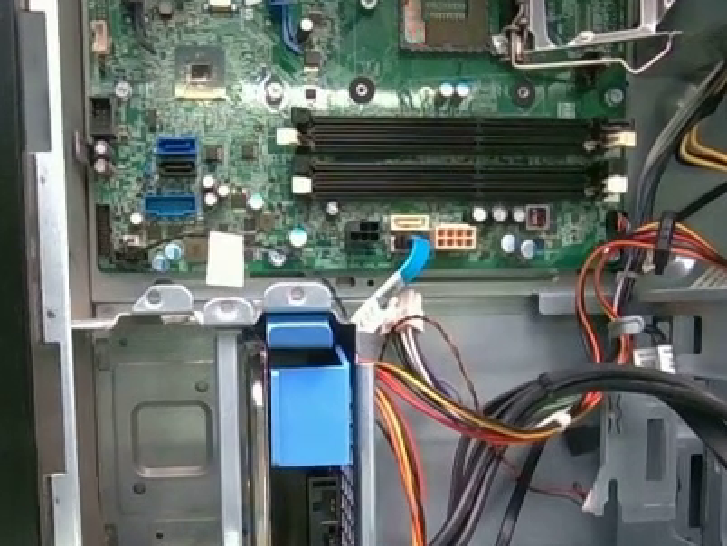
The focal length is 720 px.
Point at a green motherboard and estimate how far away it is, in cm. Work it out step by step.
Position in the image: (290, 80)
Opposite edges: (89, 102), (624, 102)
Size in pixels = 624 − 89 = 535 px
True size ≈ 24.4 cm
Depth = focal length × true size / size in pixels = 720 × 24.4 / 535 = 32.8 cm
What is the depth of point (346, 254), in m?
0.327
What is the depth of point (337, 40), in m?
0.321
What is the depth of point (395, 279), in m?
0.280
